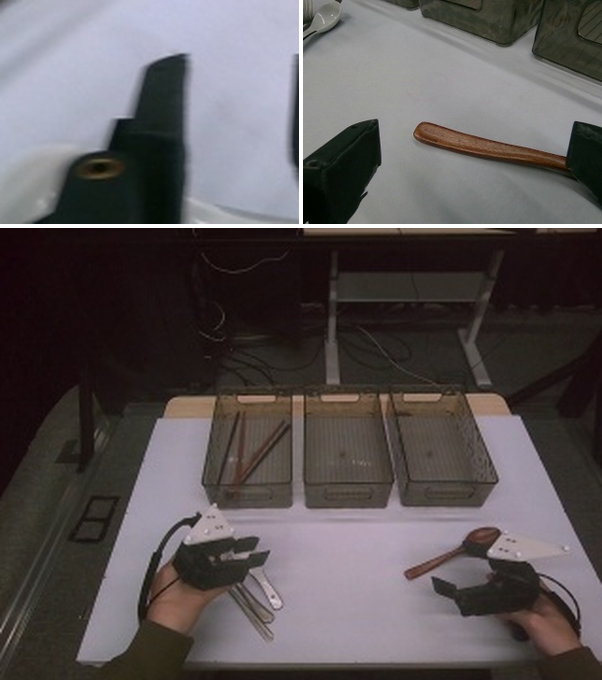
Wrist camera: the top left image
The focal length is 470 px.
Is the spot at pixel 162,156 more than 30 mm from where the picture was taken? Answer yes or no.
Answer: yes
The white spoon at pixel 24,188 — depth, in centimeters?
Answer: 14.8 cm
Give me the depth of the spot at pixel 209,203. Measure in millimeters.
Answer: 161 mm
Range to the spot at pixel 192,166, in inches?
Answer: 6.6 in
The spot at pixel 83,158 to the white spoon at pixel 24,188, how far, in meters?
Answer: 0.080 m
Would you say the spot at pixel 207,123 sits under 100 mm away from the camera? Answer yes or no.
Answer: no
